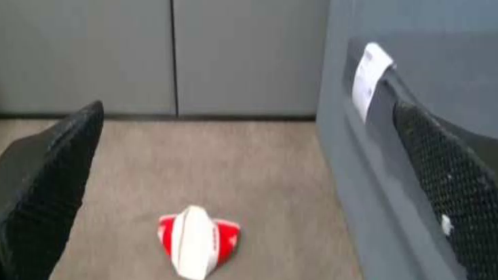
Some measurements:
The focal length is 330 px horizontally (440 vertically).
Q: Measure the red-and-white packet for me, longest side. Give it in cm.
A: About 14.5 cm
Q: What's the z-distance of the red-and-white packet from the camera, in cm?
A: About 62.9 cm
